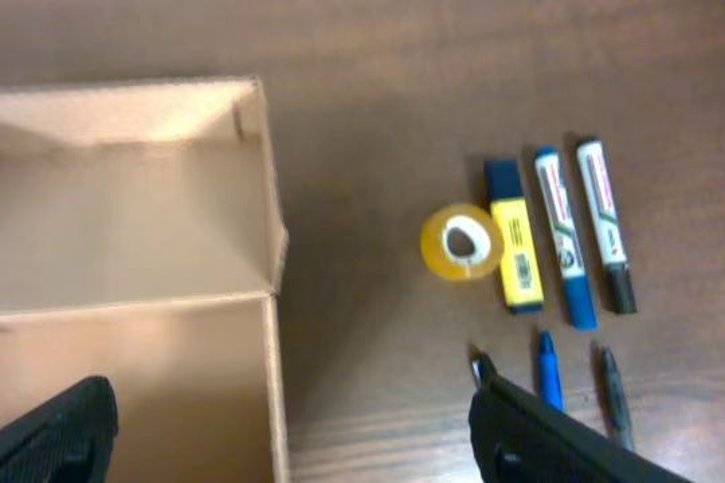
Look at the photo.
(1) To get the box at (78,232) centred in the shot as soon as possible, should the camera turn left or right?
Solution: left
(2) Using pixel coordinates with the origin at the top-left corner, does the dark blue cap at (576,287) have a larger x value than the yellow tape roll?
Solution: yes
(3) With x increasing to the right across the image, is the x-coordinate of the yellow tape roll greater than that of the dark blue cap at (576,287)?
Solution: no
